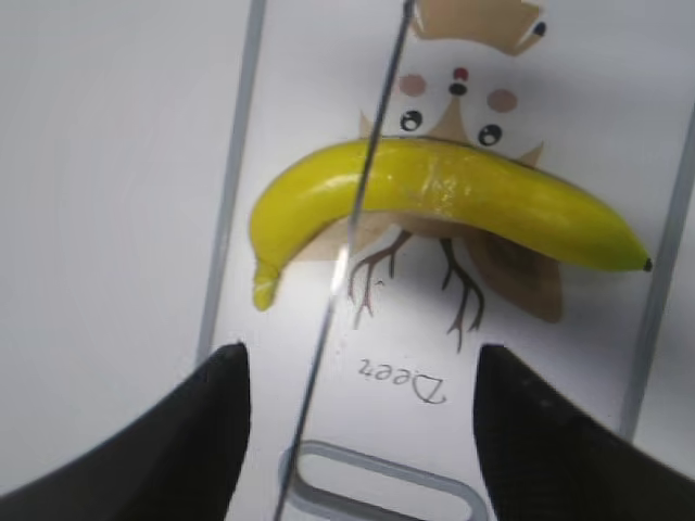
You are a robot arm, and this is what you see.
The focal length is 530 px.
The axial distance from the jaws to the banana at (434, 201) is 12.6 cm.
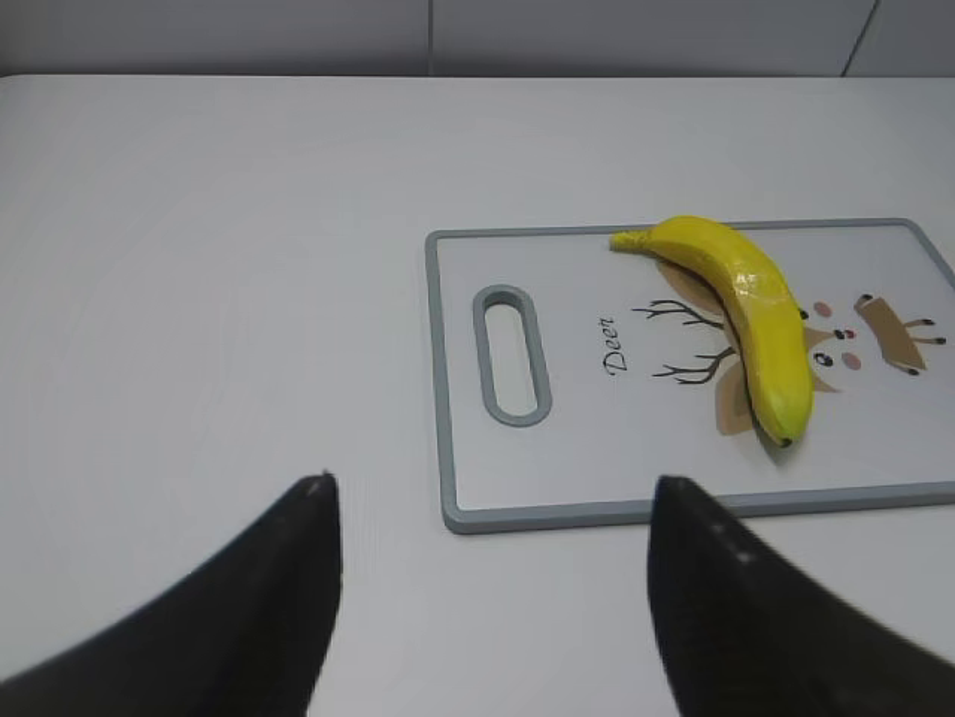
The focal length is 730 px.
The axial distance from the jaws to the board at (627, 478) is 24.2 cm.
